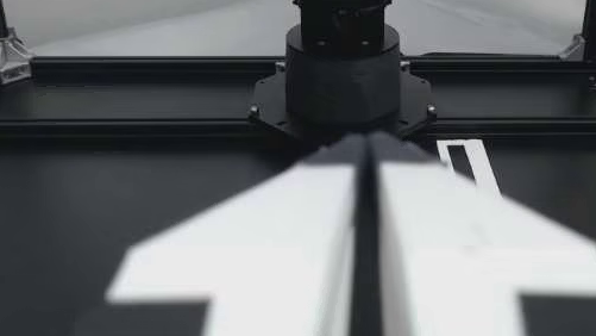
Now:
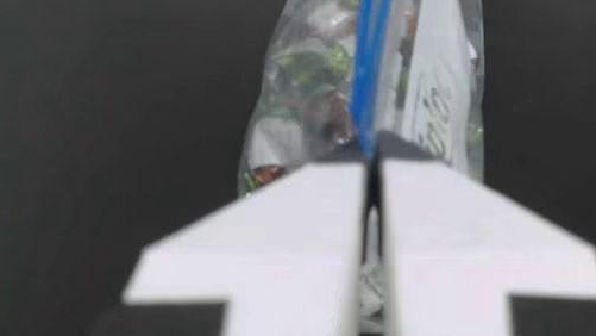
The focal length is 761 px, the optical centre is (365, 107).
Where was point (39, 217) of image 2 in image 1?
out of view
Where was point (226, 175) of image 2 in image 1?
out of view
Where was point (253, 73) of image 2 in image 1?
out of view
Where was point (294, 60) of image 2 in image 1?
out of view
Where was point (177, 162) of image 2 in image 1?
out of view
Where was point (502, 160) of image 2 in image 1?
out of view
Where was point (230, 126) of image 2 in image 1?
out of view
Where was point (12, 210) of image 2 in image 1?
out of view
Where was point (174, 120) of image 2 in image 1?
out of view
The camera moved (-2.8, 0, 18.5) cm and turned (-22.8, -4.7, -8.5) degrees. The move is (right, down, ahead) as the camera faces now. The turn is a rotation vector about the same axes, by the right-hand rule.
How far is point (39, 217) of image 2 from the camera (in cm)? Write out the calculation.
Match in image 1: out of view, so can't triangulate
Estimated depth ≈ 26.6 cm
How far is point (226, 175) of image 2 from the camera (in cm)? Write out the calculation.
Match in image 1: out of view, so can't triangulate
Estimated depth ≈ 28.2 cm
